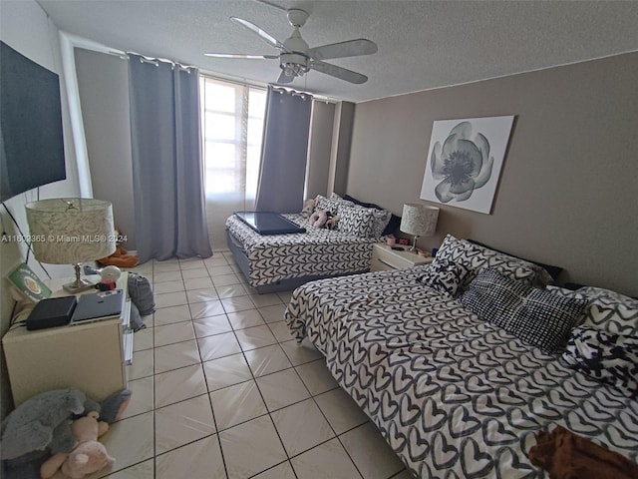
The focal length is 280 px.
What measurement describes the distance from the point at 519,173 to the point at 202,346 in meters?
2.89

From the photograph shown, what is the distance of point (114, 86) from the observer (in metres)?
3.13

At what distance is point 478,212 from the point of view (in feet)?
8.63

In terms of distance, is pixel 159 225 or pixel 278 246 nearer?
pixel 278 246

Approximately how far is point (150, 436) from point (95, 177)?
3.01 meters

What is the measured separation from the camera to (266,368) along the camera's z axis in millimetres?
2029

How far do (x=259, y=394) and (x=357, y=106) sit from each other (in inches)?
156

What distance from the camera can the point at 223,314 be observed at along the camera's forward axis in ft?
8.60

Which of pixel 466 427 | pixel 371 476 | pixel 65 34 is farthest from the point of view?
pixel 65 34

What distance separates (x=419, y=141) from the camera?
10.6ft

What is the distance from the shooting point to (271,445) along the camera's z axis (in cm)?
151

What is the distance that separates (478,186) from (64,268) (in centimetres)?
351

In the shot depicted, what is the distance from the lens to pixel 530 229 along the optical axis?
2289 millimetres

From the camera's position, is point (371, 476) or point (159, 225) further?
point (159, 225)

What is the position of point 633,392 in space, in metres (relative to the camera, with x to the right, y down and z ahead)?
(1.49, 0.73, 1.35)

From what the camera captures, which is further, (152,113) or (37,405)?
(152,113)

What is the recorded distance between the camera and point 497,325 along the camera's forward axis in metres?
1.82

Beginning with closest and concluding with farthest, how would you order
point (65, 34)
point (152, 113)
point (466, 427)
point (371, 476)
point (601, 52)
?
point (466, 427) → point (371, 476) → point (601, 52) → point (65, 34) → point (152, 113)

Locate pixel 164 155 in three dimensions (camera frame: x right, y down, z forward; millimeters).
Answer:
(-1797, -983, 3322)

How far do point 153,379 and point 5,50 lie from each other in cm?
186

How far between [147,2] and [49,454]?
2.50 metres

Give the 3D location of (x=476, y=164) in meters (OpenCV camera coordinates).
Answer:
(1.44, -0.69, 2.62)

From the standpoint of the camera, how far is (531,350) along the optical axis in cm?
162
